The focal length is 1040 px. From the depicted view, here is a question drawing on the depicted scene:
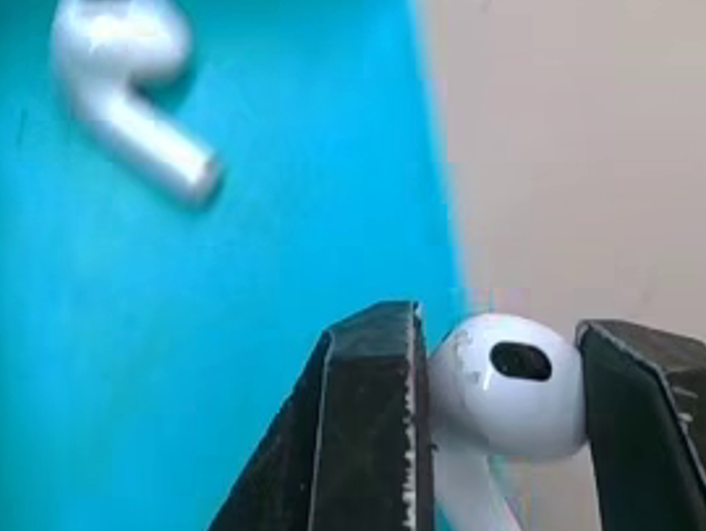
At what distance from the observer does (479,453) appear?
0.102 metres

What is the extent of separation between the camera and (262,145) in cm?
15.2

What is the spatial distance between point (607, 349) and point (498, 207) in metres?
0.068

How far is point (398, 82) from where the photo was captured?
0.158 m

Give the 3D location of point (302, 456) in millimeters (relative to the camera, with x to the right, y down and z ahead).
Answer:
(-3, 13, 72)

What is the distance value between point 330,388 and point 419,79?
9.0 cm

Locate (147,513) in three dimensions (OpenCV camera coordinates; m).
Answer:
(-0.027, 0.034, 0.141)

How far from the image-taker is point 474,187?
15.6cm

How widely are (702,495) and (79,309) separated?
9.9cm

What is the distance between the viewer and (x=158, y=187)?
14.9cm

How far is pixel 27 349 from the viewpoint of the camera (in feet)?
0.470

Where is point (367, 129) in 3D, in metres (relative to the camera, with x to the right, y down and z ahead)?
(0.002, -0.020, 0.155)

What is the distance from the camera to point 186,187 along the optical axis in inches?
5.75

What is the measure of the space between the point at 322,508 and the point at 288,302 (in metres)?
0.082

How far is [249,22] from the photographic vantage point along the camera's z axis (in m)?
0.155

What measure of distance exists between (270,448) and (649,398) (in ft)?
0.095

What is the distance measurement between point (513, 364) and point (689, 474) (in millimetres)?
31

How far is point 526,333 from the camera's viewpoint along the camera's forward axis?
99mm
